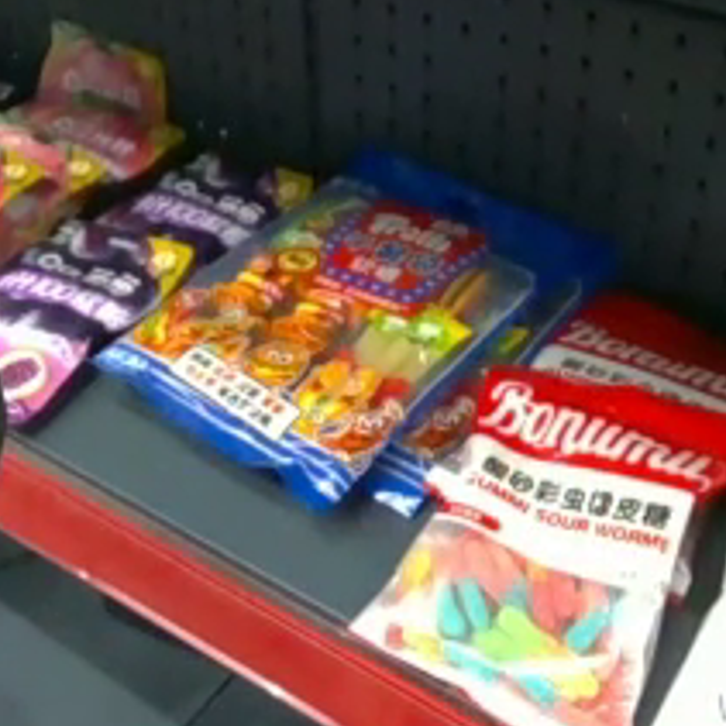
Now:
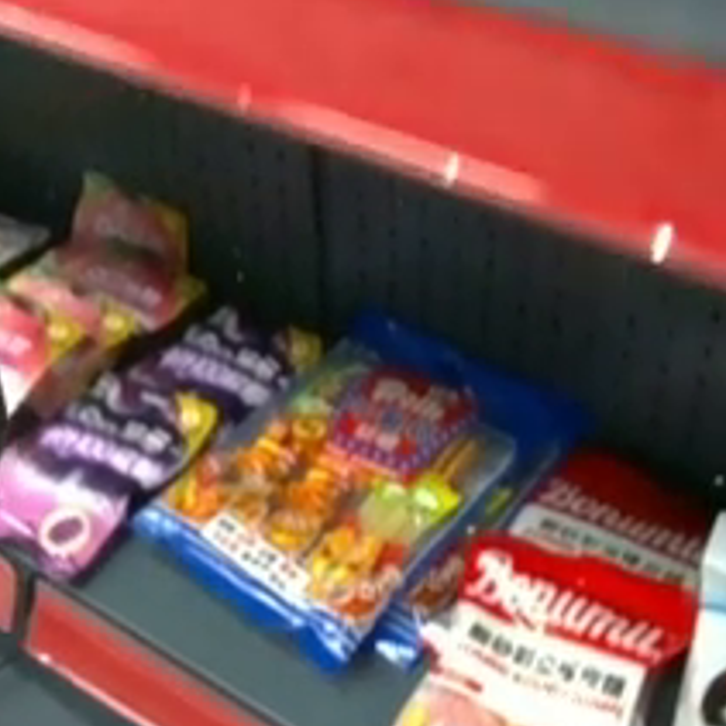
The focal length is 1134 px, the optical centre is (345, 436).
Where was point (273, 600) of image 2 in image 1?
[254, 437]
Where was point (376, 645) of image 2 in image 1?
[373, 491]
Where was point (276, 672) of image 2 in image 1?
[257, 520]
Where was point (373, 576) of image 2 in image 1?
[371, 410]
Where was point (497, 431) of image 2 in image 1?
[512, 264]
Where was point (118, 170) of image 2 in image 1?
[90, 21]
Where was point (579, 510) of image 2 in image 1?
[607, 351]
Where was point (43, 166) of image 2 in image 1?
[9, 30]
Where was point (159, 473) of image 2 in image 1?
[127, 315]
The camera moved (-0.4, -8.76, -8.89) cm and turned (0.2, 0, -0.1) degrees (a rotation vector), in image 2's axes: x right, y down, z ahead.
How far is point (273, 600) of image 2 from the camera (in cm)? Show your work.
Match in image 1: (254, 437)
Lens distortion: small
Without the rotation = (254, 437) rotated by (-0.2, 0, 0.1) degrees = (254, 441)
Shift in y = 441 − 600 = -159 px
Pixels from centre = 441 − 436 = 5 px
Depth = (focal length × move down − pixels from centre × move ahead) / shift = (1134 × (-8.76) − 5 × (-8.89)) / (-159) = (-9933.84 − (-44.45)) / (-159) = -9889.39 / (-159) = 62.2 cm
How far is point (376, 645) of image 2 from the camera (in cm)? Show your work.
Match in image 1: (373, 491)
Lens distortion: small
Without the rotation = (373, 491) rotated by (-0.2, 0, 0.1) degrees = (373, 495)
Shift in y = 495 − 645 = -150 px
Pixels from centre = 495 − 436 = 59 px
Depth = (focal length × move down − pixels from centre × move ahead) / shift = (1134 × (-8.76) − 59 × (-8.89)) / (-150) = (-9933.84 − (-524.51)) / (-150) = -9409.33 / (-150) = 62.7 cm
